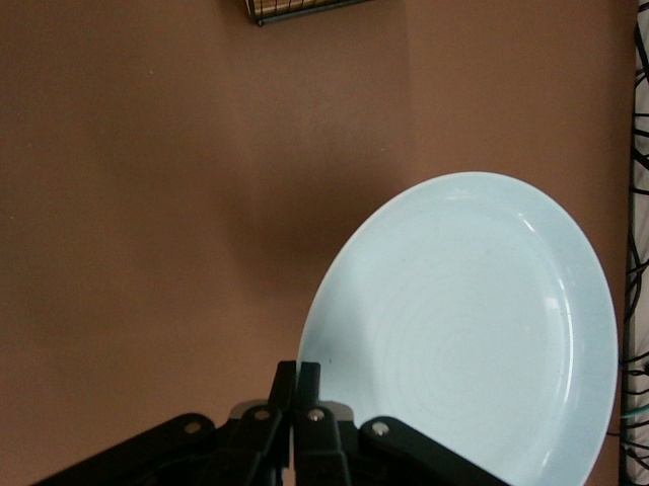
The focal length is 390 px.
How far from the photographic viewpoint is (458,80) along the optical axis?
0.419 m

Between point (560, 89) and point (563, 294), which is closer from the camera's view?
point (563, 294)

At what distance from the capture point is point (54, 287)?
0.414 meters

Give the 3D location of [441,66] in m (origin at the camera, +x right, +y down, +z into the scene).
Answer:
(0.122, -0.189, 0.414)

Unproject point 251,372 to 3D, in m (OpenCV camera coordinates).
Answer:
(-0.089, 0.152, 0.467)

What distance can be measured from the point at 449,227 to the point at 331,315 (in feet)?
0.233

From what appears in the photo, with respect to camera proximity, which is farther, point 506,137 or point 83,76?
point 506,137

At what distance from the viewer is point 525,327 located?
0.663 feet

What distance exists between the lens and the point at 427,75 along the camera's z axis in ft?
1.358

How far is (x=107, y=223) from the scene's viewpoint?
0.406 m

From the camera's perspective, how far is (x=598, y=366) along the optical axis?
202 millimetres

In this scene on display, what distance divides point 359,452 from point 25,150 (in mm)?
434

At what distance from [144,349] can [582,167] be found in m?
0.553

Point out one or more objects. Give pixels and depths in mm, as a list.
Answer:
- plate (477, 335): 194 mm

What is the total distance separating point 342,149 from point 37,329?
15.14 inches

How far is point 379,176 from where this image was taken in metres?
0.433

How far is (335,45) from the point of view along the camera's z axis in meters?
0.395

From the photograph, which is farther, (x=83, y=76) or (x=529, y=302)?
(x=83, y=76)
